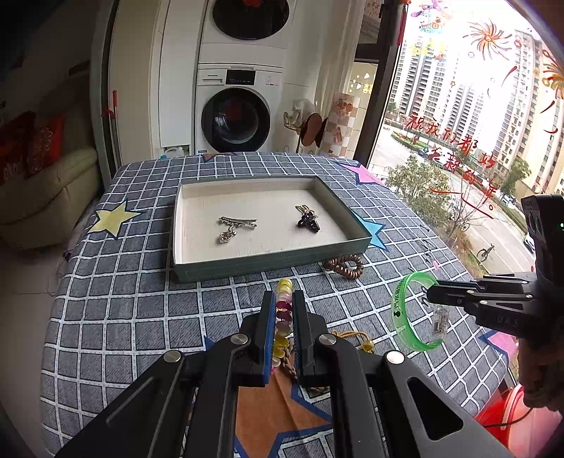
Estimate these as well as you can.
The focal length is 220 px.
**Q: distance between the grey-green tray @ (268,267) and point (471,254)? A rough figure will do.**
40 in

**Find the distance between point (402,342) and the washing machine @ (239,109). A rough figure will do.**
57 in

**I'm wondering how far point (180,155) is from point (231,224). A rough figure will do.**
55 in

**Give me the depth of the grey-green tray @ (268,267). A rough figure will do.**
11 in

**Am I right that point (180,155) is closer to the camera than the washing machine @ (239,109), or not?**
No

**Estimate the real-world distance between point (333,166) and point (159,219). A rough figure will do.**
20 in

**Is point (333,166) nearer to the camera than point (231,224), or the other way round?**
Point (231,224)

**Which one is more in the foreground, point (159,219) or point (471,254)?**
Point (159,219)

